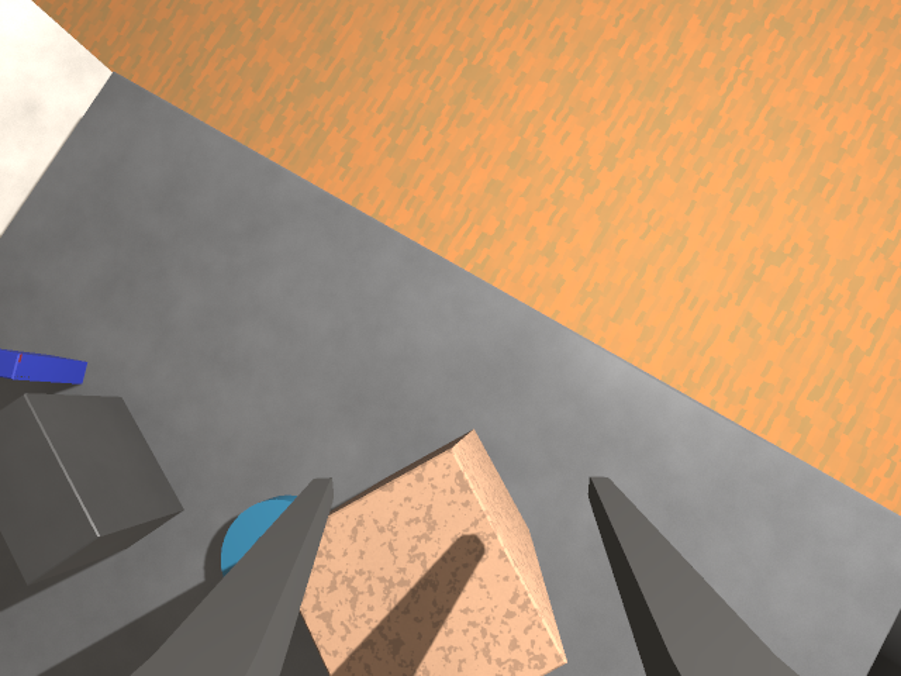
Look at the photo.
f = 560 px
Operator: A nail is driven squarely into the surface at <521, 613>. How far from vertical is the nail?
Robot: 0°
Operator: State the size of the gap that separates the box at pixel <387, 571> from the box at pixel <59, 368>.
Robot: 0.225 m
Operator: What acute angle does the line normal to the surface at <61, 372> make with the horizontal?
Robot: 0°
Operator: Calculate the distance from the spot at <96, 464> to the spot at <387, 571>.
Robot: 0.240 m
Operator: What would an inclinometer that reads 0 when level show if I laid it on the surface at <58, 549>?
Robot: 0°
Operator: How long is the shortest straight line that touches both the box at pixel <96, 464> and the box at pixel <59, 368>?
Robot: 0.024 m
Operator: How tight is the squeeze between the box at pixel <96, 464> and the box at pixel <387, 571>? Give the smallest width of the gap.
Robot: 0.138 m
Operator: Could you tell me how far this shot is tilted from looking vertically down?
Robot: 9°
